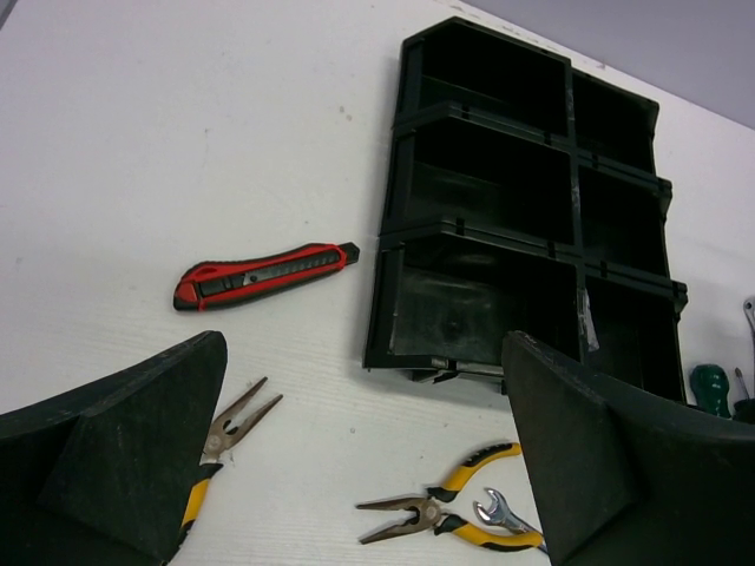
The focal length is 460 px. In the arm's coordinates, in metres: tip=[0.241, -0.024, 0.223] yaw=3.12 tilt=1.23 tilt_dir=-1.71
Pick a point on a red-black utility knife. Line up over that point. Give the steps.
Red-black utility knife: pixel (266, 274)
Going straight down, the gripper lands at: (278, 401)
Gap right in the image ~ -0.018 m
Gap up in the image ~ 0.100 m
Image right, in the arm's axes = (cos(yaw), sin(yaw)) = (cos(3.12), sin(3.12)) = (-1.000, 0.022)
Image up, in the arm's axes = (-sin(yaw), cos(yaw)) = (-0.022, -1.000)
Move = gap right * image right + gap up * image up = -0.018 * (-1.000, 0.022) + 0.100 * (-0.022, -1.000) = (0.016, -0.100) m
Target = tip + move = (0.241, -0.024) + (0.016, -0.100) = (0.257, -0.124) m
Distance to move = sqrt(0.016**2 + (-0.100)**2) = 0.101 m
Lined up already (within 0.02 m)? 0.101 >= 0.02, so no
